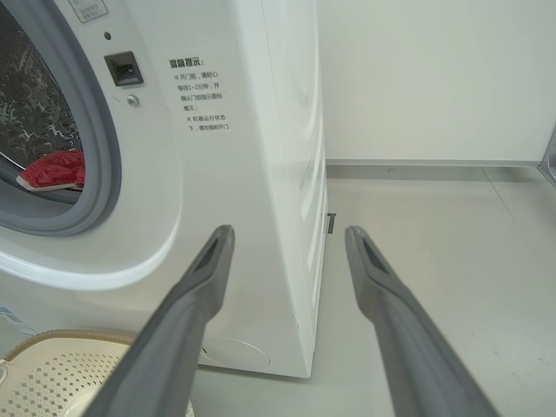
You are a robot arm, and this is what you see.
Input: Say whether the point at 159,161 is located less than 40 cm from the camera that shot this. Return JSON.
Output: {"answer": true}
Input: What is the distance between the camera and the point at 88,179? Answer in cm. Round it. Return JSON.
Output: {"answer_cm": 26}
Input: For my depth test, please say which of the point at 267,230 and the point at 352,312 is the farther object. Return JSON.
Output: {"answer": "point at 352,312"}
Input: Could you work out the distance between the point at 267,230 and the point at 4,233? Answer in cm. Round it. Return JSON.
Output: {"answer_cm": 36}
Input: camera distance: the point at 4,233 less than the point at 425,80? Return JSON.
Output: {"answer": true}
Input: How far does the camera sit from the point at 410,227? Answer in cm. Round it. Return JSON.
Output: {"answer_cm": 69}
